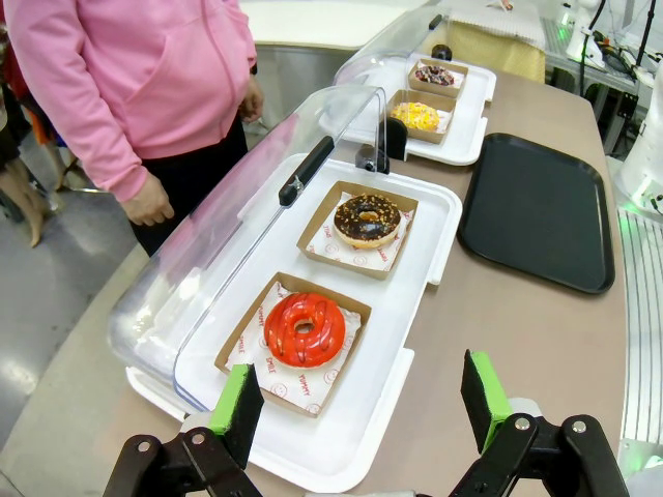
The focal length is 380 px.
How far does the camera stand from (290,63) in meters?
1.550

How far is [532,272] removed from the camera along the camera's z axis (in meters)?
0.485

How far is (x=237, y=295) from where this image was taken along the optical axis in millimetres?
486

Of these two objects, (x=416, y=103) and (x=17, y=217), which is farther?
(x=17, y=217)

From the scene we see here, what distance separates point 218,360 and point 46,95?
50.9 centimetres

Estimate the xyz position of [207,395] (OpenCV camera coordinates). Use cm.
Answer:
(-14.3, 16.3, 39.8)

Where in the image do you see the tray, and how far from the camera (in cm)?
[537, 208], 56.8 cm

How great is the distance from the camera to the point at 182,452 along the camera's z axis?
9.0 centimetres

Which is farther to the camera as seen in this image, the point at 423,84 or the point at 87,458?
the point at 87,458

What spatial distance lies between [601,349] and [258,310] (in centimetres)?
46.2

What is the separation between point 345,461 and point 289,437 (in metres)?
0.065

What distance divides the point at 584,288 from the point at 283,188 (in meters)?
0.456

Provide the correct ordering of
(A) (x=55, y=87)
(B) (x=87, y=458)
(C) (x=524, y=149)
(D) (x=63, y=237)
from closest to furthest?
(A) (x=55, y=87), (C) (x=524, y=149), (B) (x=87, y=458), (D) (x=63, y=237)

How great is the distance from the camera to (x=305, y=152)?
356 millimetres

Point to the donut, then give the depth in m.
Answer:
[304,328], 0.426 m

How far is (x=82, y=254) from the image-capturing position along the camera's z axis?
1805mm

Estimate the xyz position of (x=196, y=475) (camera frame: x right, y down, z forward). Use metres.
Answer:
(-0.038, 0.063, 0.088)

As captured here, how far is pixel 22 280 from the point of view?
1.715 meters

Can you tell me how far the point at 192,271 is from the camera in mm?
283
